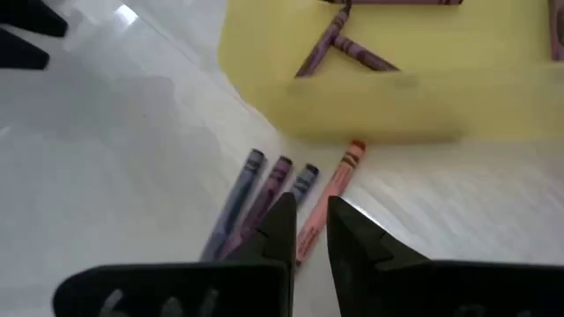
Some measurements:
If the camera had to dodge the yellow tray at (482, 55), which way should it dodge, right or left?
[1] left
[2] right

[1] left

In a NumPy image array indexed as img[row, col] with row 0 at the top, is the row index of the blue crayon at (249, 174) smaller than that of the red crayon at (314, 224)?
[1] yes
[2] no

[1] yes

